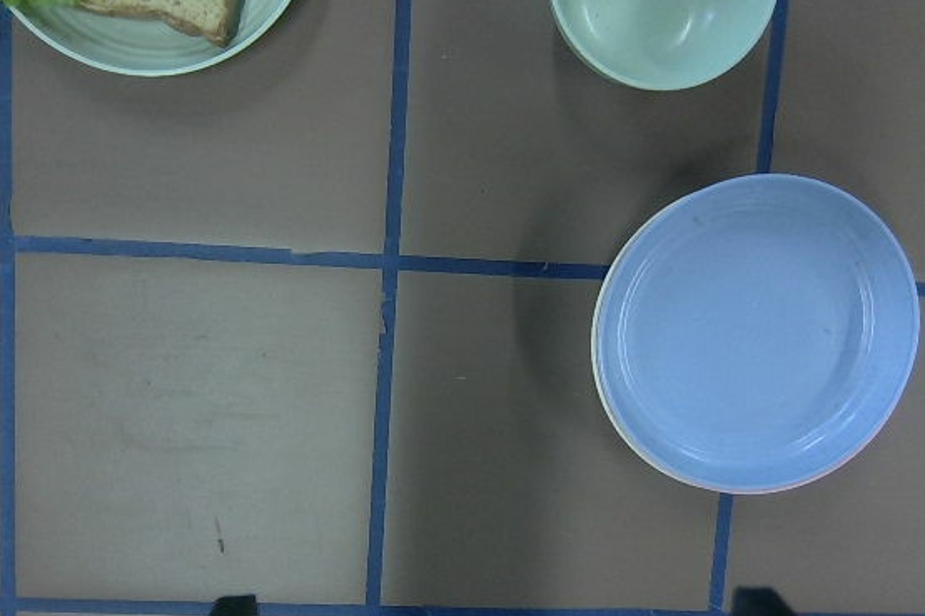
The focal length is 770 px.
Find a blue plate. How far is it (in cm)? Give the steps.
Pixel: (757, 316)
Edge pixels: (593, 333), (917, 333)
Span in the image = 917 - 593 = 324 px
Actual span ~ 20.9 cm
Distance = focal length * actual span / span in the image = 770 * 20.9 / 324 = 49.7 cm
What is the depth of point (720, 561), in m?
0.55
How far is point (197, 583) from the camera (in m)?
0.53
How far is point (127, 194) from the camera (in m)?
0.49
